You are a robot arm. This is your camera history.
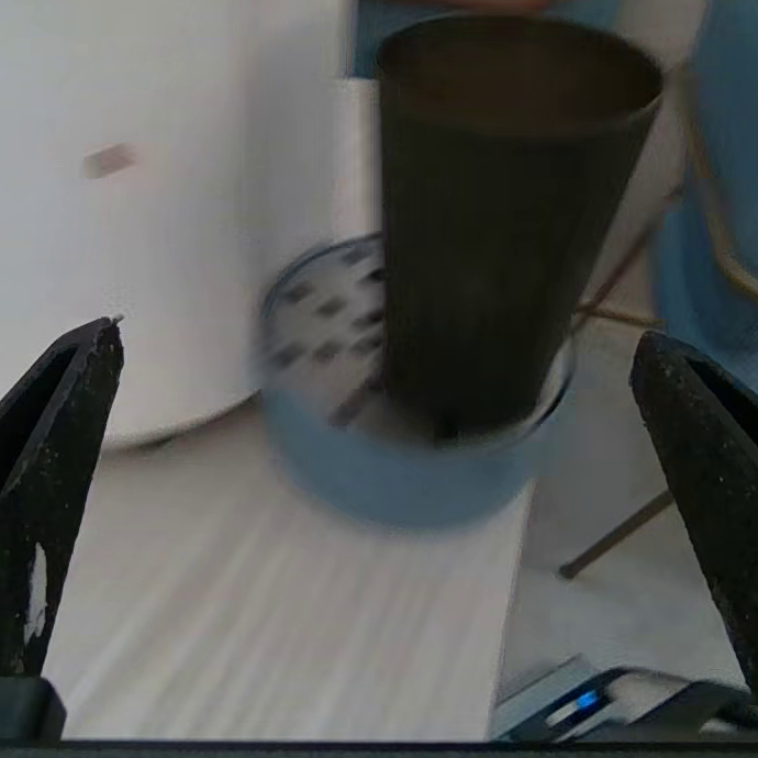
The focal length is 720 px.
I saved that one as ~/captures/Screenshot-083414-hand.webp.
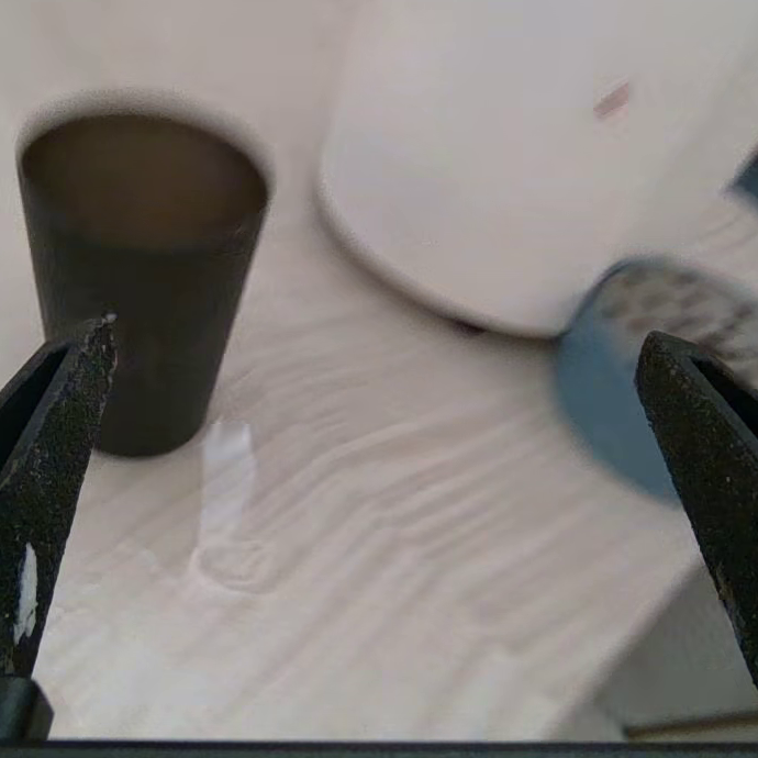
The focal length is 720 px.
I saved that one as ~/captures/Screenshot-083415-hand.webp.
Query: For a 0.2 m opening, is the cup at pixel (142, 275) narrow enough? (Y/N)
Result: Y
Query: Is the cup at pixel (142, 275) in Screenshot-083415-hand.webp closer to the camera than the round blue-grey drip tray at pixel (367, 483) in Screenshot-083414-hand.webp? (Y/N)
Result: Y
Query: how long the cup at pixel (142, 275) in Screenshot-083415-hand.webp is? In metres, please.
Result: 0.125
